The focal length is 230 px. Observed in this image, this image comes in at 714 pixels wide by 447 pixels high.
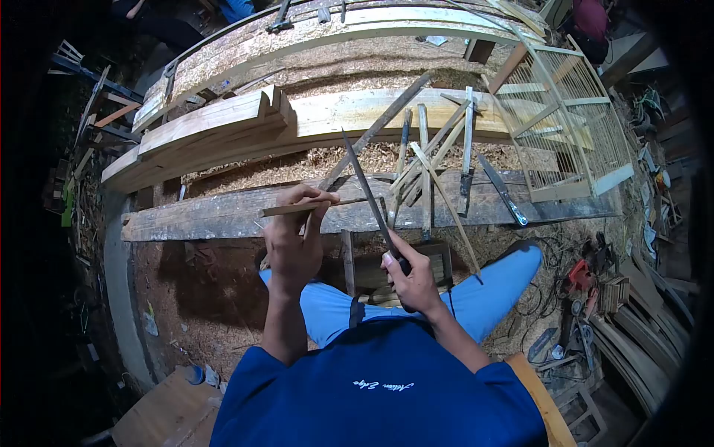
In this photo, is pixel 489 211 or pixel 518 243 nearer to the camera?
pixel 489 211

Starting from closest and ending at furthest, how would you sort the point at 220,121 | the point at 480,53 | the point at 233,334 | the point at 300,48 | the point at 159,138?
the point at 220,121
the point at 159,138
the point at 300,48
the point at 480,53
the point at 233,334

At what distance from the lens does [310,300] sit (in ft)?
1.856

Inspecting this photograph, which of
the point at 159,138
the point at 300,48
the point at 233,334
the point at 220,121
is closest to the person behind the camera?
the point at 220,121

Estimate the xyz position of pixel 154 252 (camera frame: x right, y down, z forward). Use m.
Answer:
(-1.657, 0.212, 1.300)

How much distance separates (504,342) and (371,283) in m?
0.816

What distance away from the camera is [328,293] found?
58.0cm

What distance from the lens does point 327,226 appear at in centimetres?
49.7

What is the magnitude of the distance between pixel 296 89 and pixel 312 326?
851mm

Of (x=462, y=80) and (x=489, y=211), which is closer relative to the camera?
(x=489, y=211)

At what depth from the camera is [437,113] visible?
0.455 meters

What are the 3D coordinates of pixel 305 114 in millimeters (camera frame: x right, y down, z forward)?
(-127, -273, 501)

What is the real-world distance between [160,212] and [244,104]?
0.563 m

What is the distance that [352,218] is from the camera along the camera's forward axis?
0.491m

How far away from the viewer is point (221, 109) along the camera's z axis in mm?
408

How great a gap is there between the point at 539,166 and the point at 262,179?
1.315 m

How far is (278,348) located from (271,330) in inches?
1.36

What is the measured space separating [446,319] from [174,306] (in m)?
1.851

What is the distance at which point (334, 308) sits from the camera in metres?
0.552

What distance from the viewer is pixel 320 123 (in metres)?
0.495

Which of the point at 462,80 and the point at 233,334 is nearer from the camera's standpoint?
the point at 462,80

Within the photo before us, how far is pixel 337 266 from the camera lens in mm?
727

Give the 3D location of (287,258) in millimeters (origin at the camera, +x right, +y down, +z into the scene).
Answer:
(-79, 35, 246)
